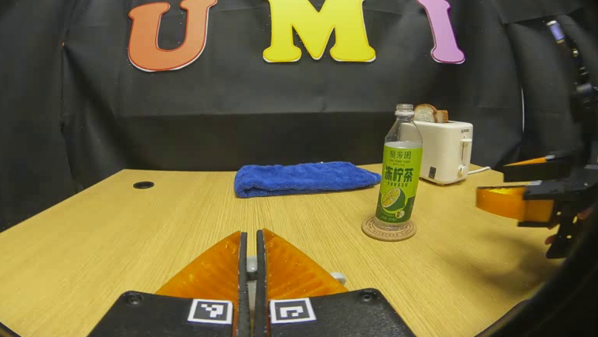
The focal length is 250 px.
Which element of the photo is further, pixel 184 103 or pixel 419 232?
pixel 184 103

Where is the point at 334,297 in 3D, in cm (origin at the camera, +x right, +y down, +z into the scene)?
(1.6, 5.5, 8.0)

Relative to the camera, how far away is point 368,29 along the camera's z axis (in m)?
0.61

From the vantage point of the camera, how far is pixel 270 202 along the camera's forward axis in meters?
0.48

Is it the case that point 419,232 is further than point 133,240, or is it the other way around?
point 419,232

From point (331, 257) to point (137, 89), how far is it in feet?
2.27

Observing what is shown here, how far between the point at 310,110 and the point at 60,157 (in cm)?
81.3

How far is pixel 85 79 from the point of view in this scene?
1.666ft

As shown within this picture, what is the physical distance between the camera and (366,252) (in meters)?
0.30

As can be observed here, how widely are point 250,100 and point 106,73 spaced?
1.563 ft

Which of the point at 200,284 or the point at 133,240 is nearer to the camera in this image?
the point at 200,284

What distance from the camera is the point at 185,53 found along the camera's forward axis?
57.4 centimetres

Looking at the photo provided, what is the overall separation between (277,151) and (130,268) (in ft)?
1.71

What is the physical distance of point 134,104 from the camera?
0.58 meters

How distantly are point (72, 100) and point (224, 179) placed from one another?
593mm

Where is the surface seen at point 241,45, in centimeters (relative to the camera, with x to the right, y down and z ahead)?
(-15.0, -38.8, 59.3)

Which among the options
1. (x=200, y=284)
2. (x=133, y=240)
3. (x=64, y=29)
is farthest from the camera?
(x=64, y=29)

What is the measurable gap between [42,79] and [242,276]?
85.5 centimetres

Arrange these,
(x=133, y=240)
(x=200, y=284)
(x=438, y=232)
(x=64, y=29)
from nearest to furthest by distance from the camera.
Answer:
(x=200, y=284) < (x=133, y=240) < (x=438, y=232) < (x=64, y=29)

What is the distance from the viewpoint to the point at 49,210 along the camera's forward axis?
0.917ft

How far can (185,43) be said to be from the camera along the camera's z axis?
56.7cm

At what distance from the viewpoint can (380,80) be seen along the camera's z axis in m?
0.65

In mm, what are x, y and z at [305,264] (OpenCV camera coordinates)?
(5, 55, 115)
